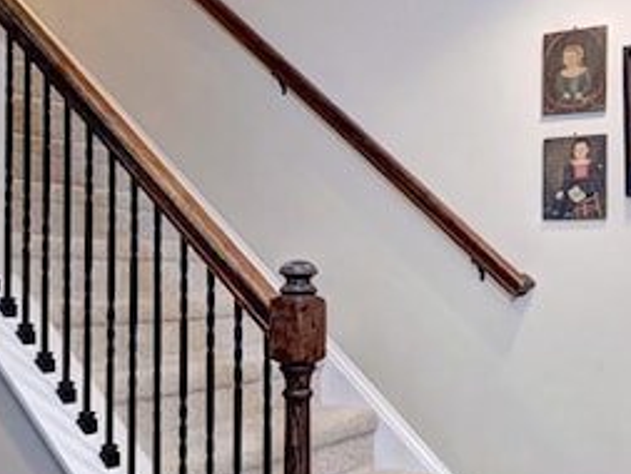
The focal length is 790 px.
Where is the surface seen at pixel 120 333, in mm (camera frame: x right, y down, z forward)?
(-586, 304, 2580)

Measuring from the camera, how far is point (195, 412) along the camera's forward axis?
2394 mm

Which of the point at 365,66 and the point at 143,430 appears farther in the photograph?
the point at 365,66

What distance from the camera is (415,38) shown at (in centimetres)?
276

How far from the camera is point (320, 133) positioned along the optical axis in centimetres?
299

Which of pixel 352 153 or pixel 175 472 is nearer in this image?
pixel 175 472

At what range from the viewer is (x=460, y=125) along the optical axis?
2.63 m

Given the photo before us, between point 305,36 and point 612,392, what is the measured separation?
5.66ft

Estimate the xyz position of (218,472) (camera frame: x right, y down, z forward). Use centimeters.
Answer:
(-24, 61, 209)

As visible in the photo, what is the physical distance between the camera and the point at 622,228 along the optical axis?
2284 mm

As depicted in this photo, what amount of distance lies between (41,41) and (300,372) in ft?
3.58

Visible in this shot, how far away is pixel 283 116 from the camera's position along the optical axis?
311 centimetres

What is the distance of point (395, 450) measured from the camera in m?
2.66

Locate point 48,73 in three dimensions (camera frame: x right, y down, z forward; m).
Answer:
(-0.61, -0.38, 2.04)

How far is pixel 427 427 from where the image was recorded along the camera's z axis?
2.64 metres

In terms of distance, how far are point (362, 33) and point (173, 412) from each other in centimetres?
148

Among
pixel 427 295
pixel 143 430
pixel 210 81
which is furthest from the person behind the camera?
pixel 210 81

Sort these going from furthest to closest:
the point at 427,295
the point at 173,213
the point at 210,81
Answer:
the point at 210,81
the point at 427,295
the point at 173,213

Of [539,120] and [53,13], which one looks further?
[53,13]

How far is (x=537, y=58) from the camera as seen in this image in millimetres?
2475

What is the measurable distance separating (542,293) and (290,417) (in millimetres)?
1207

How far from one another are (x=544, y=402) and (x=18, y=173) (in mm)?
1861

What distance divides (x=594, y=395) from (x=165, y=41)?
2.32 metres
